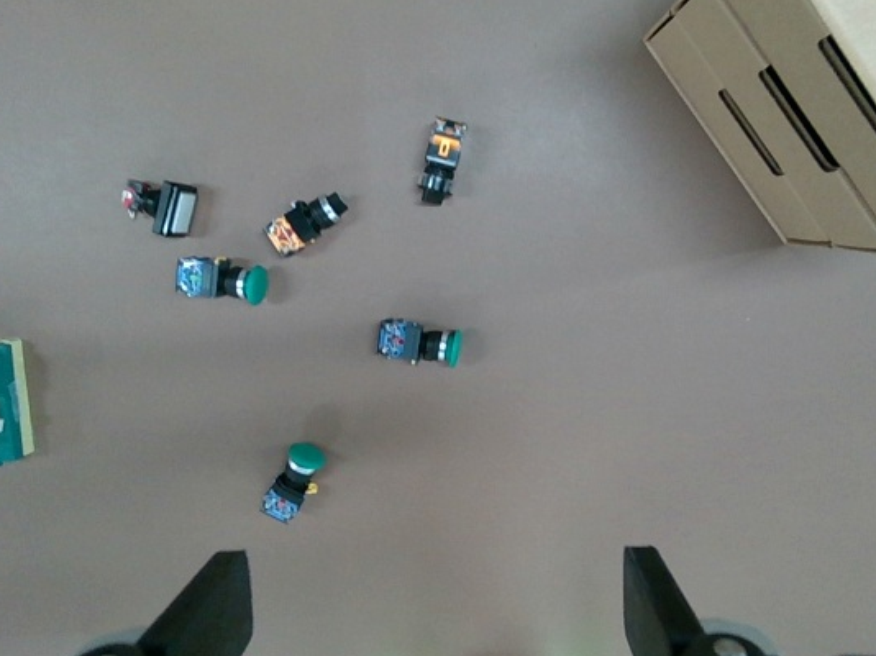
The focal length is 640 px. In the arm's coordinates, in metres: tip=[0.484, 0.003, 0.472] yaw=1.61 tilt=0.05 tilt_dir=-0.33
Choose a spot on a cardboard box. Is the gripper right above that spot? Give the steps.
Cardboard box: pixel (870, 77)
Spot straight below the gripper: (473, 308)
Error right in the picture ~ 0.234 m
Error up in the picture ~ 0.163 m
Picture right, in the arm's axes = (cos(yaw), sin(yaw)) = (cos(1.61), sin(1.61)) = (-0.039, 0.999)
Picture up, in the arm's axes = (-sin(yaw), cos(yaw)) = (-0.999, -0.039)
Move = error right * picture right + error up * picture up = 0.234 * (-0.039, 0.999) + 0.163 * (-0.999, -0.039) = (-0.172, 0.227) m
Goal = tip + move = (0.484, 0.003) + (-0.172, 0.227) = (0.312, 0.230) m
Distance to move = sqrt((-0.172)**2 + 0.227**2) = 0.285 m
Lined up (within 0.02 m)? 0.285 >= 0.02, so no
